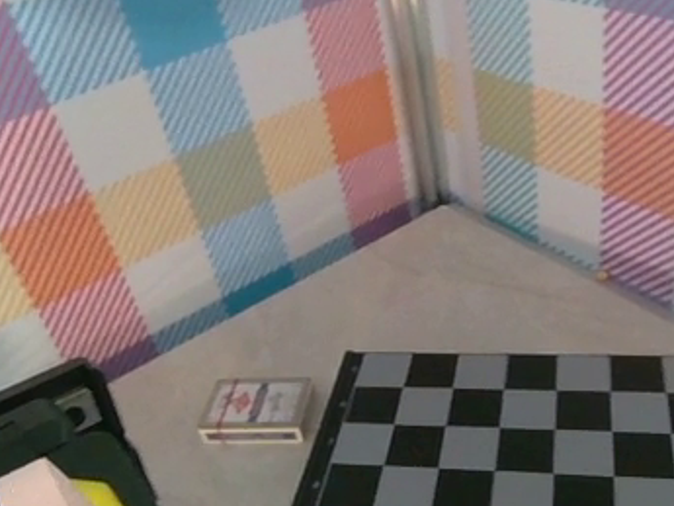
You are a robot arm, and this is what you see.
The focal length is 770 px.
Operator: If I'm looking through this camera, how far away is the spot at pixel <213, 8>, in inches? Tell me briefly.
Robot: About 28.9 in from the camera.
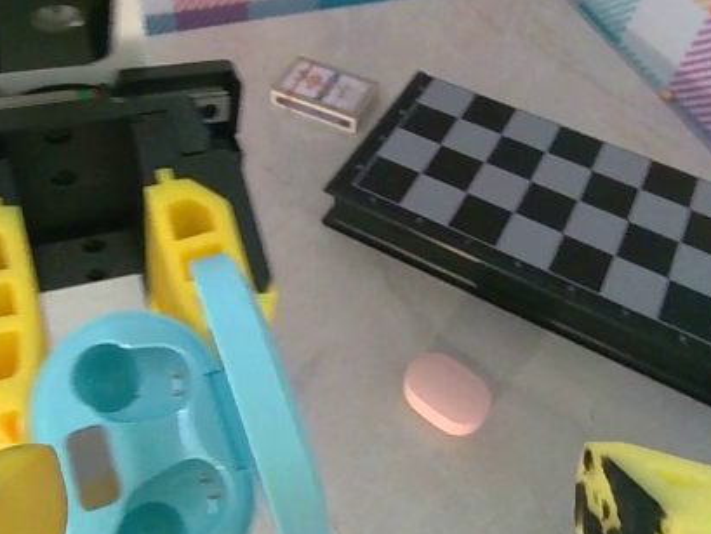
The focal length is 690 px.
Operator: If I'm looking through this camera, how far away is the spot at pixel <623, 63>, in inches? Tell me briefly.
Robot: About 29.1 in from the camera.
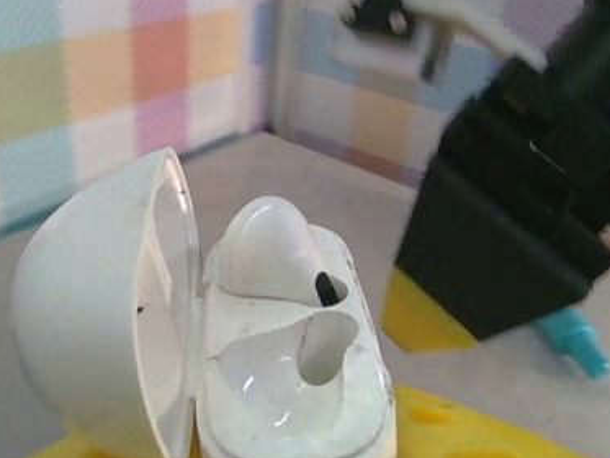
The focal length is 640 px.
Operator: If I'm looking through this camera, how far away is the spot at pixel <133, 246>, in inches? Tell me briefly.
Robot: About 2.5 in from the camera.
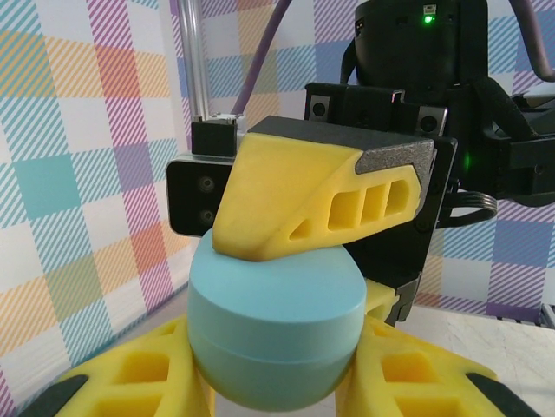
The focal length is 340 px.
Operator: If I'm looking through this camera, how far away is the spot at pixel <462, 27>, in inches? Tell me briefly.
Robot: About 7.1 in from the camera.
